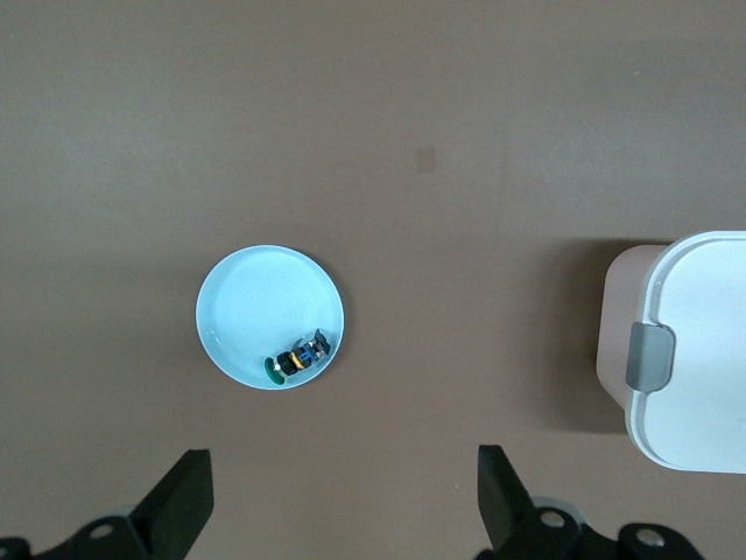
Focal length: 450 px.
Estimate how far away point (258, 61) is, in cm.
52.8
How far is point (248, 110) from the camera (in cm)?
53.7
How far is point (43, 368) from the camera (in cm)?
59.6
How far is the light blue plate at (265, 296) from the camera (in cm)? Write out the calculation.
Real span: about 18.4 cm
Opposite edges: (196, 317), (343, 317)
Span in pixels = 343 - 196 = 147 px
Distance = focal length * real span / span in pixels = 450 * 18.4 / 147 = 56.3 cm
